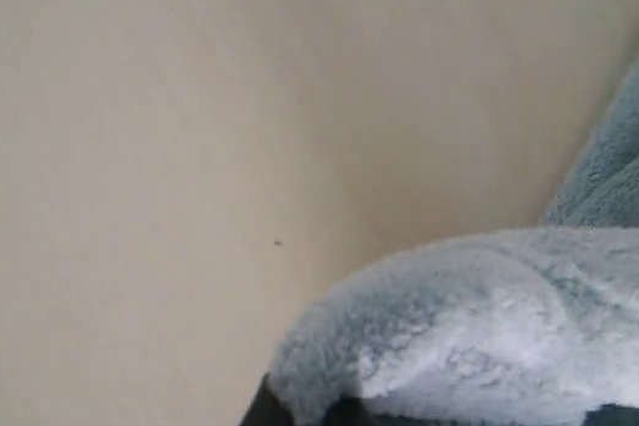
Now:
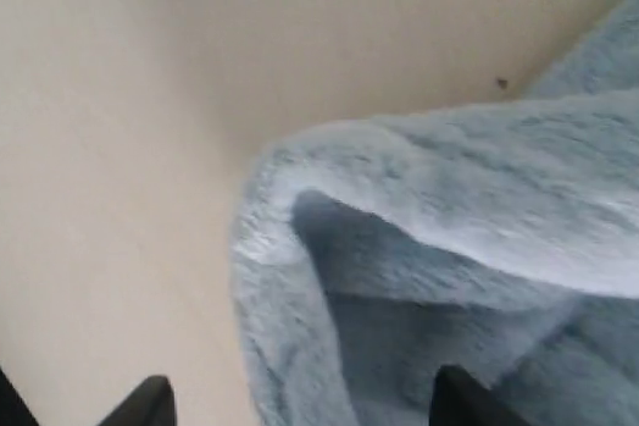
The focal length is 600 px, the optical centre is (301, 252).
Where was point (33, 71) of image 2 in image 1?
out of view
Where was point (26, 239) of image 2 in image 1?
out of view
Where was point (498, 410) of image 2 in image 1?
on the gripper
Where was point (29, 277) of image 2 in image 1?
out of view
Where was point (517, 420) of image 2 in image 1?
on the gripper
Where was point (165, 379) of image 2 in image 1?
on the gripper
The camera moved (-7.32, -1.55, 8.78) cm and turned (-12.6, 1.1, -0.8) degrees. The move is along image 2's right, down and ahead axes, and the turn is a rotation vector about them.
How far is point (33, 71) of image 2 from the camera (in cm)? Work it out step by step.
In image 1: out of view, so can't triangulate
Estimated depth ≈ 18.0 cm
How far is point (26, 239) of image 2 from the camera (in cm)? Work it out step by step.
In image 1: out of view, so can't triangulate
Estimated depth ≈ 20.2 cm
